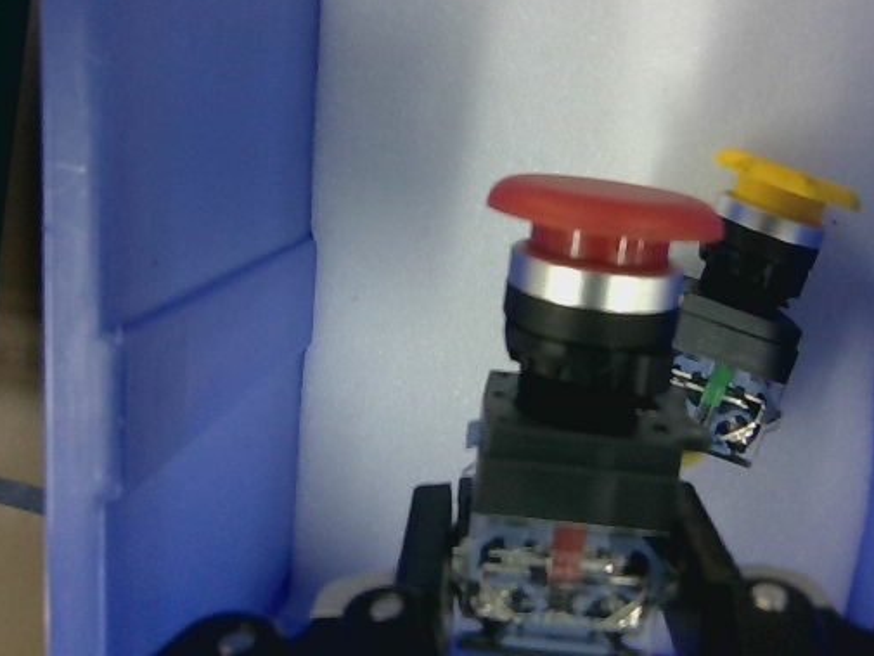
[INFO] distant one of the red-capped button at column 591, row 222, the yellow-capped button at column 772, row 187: The yellow-capped button.
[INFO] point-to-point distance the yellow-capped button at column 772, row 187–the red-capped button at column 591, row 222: 3.8 inches.
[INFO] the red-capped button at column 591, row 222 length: 1.4 inches.
